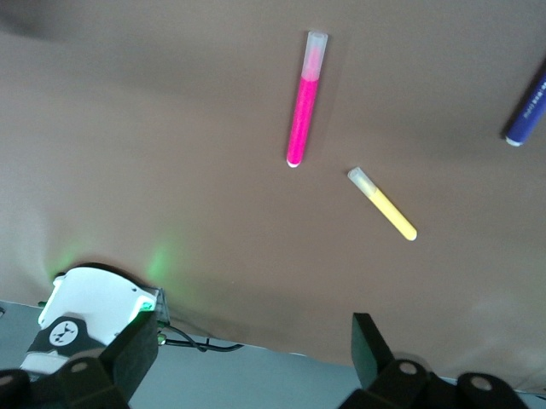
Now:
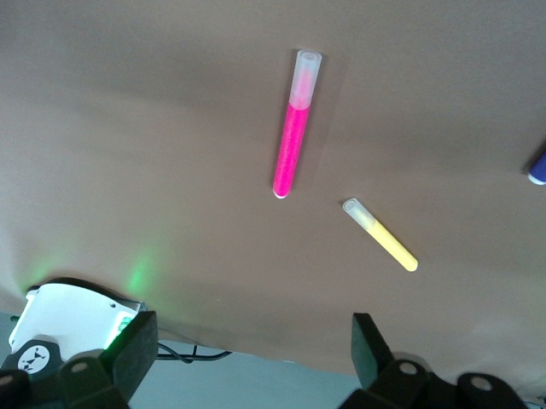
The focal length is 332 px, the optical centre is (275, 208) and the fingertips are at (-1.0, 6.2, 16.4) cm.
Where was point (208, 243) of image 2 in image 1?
[225, 220]
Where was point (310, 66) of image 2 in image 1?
[318, 43]
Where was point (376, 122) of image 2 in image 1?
[374, 93]
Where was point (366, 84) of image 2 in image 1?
[364, 60]
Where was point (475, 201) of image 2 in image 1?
[464, 167]
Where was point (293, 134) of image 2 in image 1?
[305, 104]
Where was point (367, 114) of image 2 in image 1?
[366, 86]
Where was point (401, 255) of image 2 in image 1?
[401, 223]
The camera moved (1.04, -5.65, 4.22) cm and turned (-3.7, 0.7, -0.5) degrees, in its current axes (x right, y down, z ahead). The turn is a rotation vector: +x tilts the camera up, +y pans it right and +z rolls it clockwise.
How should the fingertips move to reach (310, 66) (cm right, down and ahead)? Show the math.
In image 1: (318, 43)
Lens distortion: small
Corrected for the turn = (318, 43) rotated by (3.7, -0.7, 0.5) degrees = (317, 16)
Disparity in y = 16 - 66 = -50 px
Pixels from centre = 16 - 208 = -192 px
Depth = (focal length * move down - pixels from centre * move ahead) / disparity = (332 * (-5.65) - (-192) * 4.22) / (-50) = (-1875.8 - (-810.24)) / (-50) = -1065.56 / (-50) = 21.3 cm
Right of the camera = (x - centre x) * depth / focal length = (310 - 275) * 21.3 / 332 = 2.2 cm
Down from the camera = (y - centre y) * depth / focal length = (66 - 208) * 21.3 / 332 = -9.1 cm
Offset = (right, down, depth) - fingertips = (2.2, -9.1, 21.3) - (-1.0, 6.2, 16.4) = (3.2, -15.3, 4.9) cm
Would the fingertips close on that exact spot? no
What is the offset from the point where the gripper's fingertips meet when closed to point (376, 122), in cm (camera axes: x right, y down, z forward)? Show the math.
In image 1: (374, 93)
Lens distortion: small
Corrected for the turn = (374, 93) rotated by (3.7, -0.7, 0.5) degrees = (373, 70)
Disparity in y = 70 - 122 = -52 px
Pixels from centre = 70 - 208 = -138 px
Depth = (focal length * move down - pixels from centre * move ahead) / disparity = (332 * (-5.65) - (-138) * 4.22) / (-52) = (-1875.8 - (-582.36)) / (-52) = -1293.44 / (-52) = 24.9 cm
Right of the camera = (x - centre x) * depth / focal length = (376 - 275) * 24.9 / 332 = 7.6 cm
Down from the camera = (y - centre y) * depth / focal length = (122 - 208) * 24.9 / 332 = -6.5 cm
Offset = (right, down, depth) - fingertips = (7.6, -6.5, 24.9) - (-1.0, 6.2, 16.4) = (8.6, -12.7, 8.5) cm
Would the fingertips close on that exact spot? no
